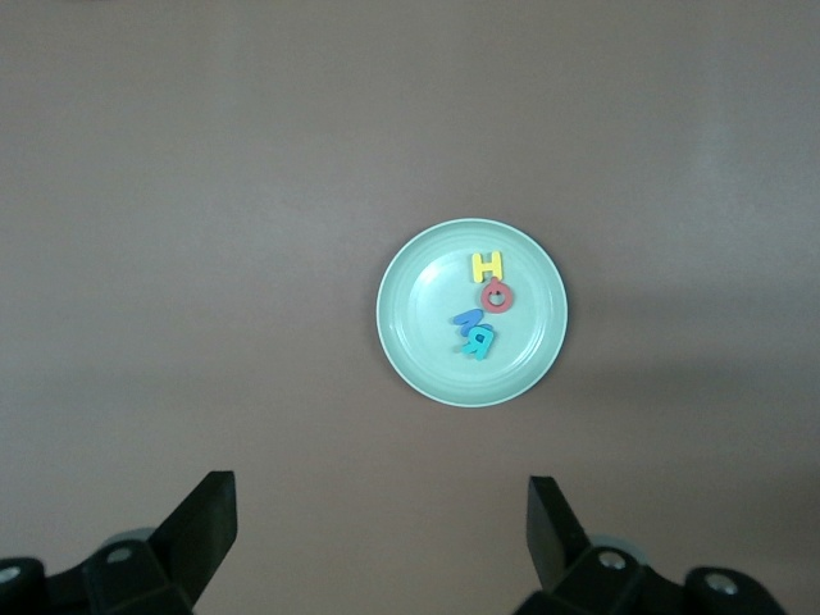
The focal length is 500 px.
Distance and direction, both horizontal and vertical, from the gripper's aim to the pale mint-green round plate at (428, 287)? A rough figure will do.
Right 0.03 meters, up 0.06 meters
In the direction the fingers point, how far is the pale mint-green round plate ahead of the jaws? A rough figure will do.
0.39 meters
